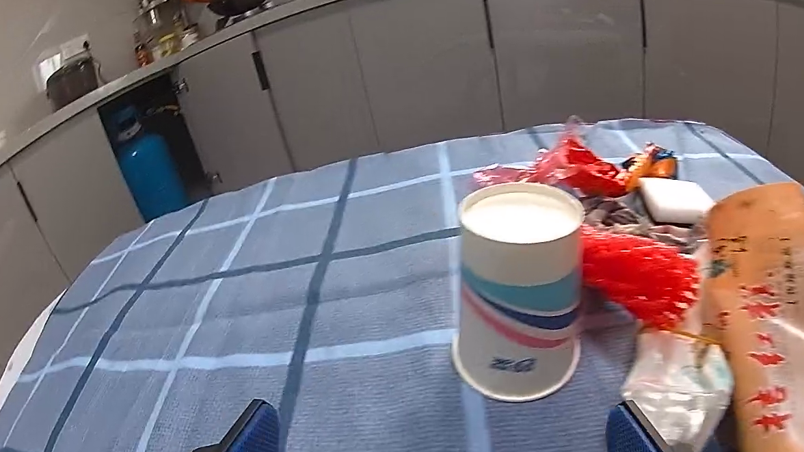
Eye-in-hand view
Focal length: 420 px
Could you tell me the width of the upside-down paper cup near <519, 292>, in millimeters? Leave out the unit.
54
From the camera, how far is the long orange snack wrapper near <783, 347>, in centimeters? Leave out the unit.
13.6
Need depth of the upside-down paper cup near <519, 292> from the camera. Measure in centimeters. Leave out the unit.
16.7
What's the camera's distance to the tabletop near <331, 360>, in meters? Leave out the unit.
0.244
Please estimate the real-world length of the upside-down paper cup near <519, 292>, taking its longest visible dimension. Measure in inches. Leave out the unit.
4.1
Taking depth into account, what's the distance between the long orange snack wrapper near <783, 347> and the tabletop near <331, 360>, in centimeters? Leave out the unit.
23.8
